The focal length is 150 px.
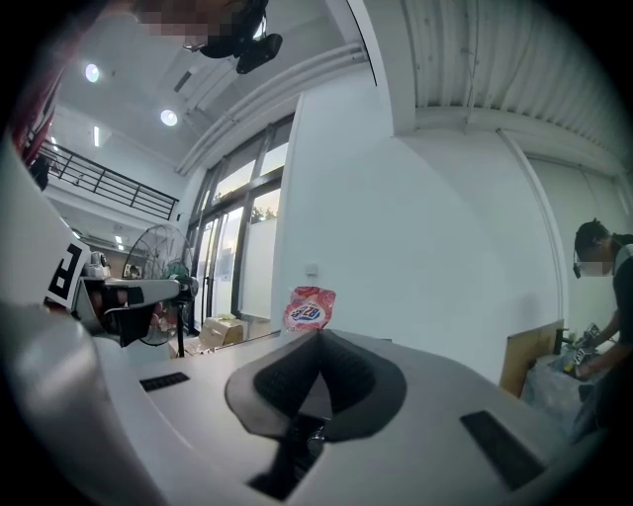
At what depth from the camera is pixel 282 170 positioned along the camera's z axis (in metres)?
2.05

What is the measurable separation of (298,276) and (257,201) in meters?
1.73

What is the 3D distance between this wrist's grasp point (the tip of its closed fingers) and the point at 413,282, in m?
0.96

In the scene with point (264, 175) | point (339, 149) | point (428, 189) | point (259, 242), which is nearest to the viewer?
point (428, 189)

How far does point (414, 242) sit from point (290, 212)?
109.2 centimetres

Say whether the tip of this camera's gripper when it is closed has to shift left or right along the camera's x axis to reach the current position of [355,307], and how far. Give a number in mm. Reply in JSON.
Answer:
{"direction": "right", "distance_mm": 254}

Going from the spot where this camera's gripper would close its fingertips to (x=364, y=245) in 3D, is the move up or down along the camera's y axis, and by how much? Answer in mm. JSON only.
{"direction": "up", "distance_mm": 121}

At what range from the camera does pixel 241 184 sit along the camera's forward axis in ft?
8.56

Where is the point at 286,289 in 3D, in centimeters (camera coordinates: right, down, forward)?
(-28.0, 28.9, 124.7)

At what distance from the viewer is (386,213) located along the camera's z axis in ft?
3.32

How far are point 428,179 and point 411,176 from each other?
13.1 centimetres

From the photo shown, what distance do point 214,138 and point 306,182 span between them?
4058 mm

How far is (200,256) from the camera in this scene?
2.85m

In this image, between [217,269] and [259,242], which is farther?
[217,269]

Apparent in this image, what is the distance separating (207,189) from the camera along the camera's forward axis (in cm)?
359.5

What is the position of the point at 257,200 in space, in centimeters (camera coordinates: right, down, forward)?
(-101.8, -91.4, 230.3)

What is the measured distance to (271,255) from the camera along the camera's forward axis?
185.8 centimetres

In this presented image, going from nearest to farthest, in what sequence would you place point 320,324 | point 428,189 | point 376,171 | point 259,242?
point 320,324 → point 428,189 → point 376,171 → point 259,242

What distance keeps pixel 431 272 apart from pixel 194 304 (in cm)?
406.6

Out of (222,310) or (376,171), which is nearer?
(376,171)

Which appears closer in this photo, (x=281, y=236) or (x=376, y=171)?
(x=376, y=171)

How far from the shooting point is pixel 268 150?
101.27 inches

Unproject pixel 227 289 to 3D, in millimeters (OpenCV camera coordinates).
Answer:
(-1452, 540, 2151)

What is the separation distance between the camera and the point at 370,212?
1.06m

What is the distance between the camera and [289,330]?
1.750ft

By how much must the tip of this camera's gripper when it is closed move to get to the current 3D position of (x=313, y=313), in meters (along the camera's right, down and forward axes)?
(-0.018, 0.183, 0.475)

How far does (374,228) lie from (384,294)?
456 millimetres
